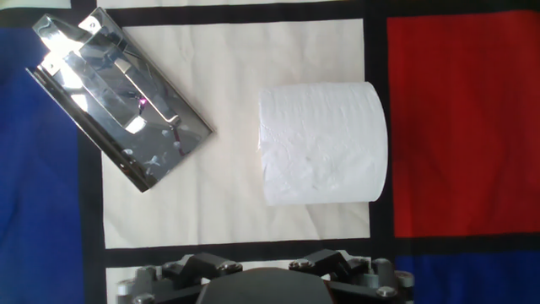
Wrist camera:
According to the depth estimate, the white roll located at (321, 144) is 32 centimeters from the camera.
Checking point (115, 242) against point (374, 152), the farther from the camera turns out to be point (115, 242).
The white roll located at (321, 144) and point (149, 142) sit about 20 centimeters from each other.
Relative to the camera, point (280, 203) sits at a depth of 36 centimeters.
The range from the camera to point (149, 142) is 42 centimeters.
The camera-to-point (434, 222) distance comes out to 43 centimeters.
